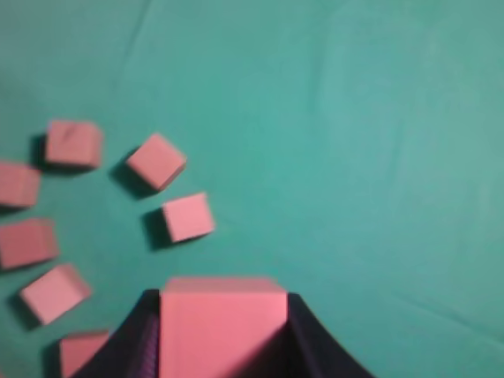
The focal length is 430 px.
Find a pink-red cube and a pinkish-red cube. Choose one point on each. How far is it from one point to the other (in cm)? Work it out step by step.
Pink-red cube: at (61, 289), depth ≈ 31.5 cm
Pinkish-red cube: at (4, 183), depth ≈ 31.1 cm
Offset in the image plane ≈ 8.6 cm
Depth offset = 31.5 - 31.1 = 0.4 cm
Distance = sqrt(offset in the image plane^2 + depth offset^2) = sqrt(8.6^2 + 0.4^2) = 8.6 cm
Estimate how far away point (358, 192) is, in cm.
35.9
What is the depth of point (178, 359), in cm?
9.9
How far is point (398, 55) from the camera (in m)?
0.376
